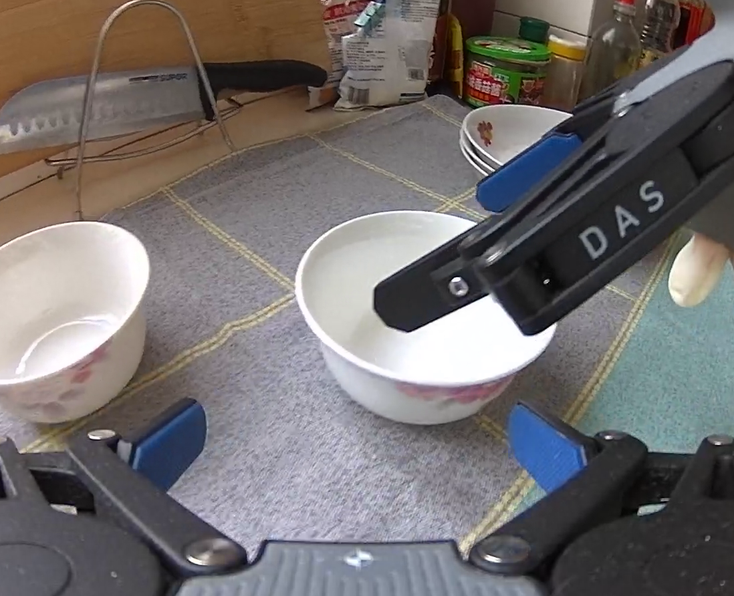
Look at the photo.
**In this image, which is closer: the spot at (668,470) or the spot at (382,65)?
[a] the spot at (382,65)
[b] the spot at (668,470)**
[b]

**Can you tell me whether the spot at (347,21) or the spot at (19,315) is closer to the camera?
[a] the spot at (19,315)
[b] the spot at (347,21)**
[a]

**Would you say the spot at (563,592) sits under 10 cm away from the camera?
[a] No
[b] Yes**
[b]

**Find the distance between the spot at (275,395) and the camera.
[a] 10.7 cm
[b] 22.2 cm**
[b]

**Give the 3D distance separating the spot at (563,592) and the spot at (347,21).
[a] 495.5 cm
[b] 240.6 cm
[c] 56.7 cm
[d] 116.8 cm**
[c]

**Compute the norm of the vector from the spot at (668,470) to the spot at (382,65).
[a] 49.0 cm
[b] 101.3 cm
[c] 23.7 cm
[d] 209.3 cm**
[a]

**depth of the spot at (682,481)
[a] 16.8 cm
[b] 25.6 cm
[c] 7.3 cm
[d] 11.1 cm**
[c]

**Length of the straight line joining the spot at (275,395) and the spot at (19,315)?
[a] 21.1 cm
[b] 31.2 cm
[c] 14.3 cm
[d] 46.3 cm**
[c]

